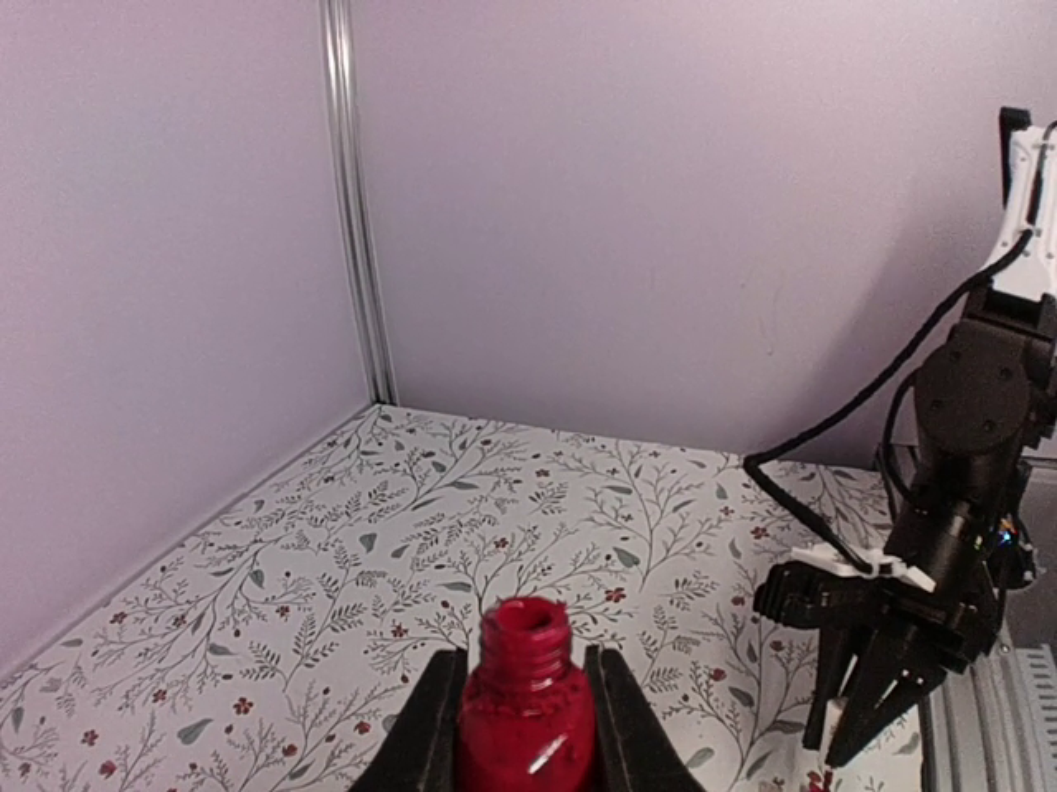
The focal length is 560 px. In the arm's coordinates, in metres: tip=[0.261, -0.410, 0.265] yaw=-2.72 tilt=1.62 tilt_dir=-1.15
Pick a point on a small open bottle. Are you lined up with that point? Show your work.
Small open bottle: pixel (526, 735)
Spot straight below the gripper: below the picture
Gap right in the picture: about 0.002 m
Gap up in the picture: about -0.026 m (measured in the arm's xy plane; from this camera angle, the point appears above the landing spot)
Picture right, in the arm's axes = (cos(yaw), sin(yaw)) = (cos(-2.72), sin(-2.72)) = (-0.912, -0.409)
Picture up, in the arm's axes = (-sin(yaw), cos(yaw)) = (0.409, -0.912)
Move = gap right * picture right + gap up * picture up = 0.002 * (-0.912, -0.409) + (-0.026) * (0.409, -0.912) = (-0.012, 0.023) m
Goal = tip + move = (0.261, -0.410) + (-0.012, 0.023) = (0.249, -0.387) m
Distance to move = sqrt((-0.012)^2 + 0.023^2) = 0.026 m
Lined up (within 0.02 m)? 0.026 >= 0.02, so no
